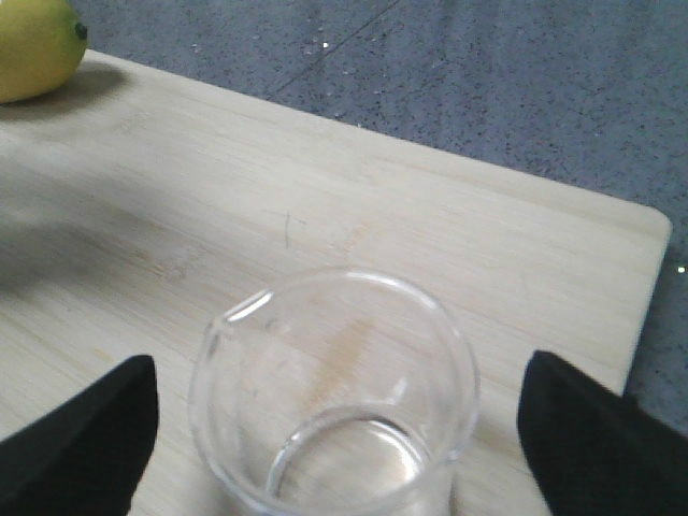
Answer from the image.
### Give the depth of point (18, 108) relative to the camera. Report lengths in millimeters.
284mm

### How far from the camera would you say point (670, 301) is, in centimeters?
19cm

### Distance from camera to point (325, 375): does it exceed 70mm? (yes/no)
yes

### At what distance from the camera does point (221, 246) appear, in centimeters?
20cm

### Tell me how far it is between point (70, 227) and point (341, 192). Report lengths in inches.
4in

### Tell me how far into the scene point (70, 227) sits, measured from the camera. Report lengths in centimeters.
21cm

